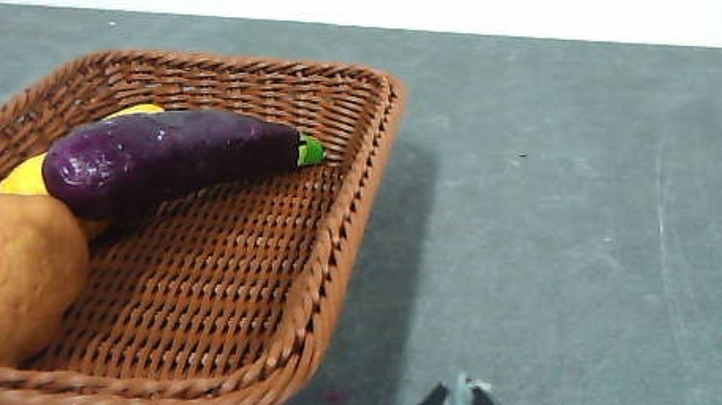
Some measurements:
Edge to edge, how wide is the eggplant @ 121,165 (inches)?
1.4 inches

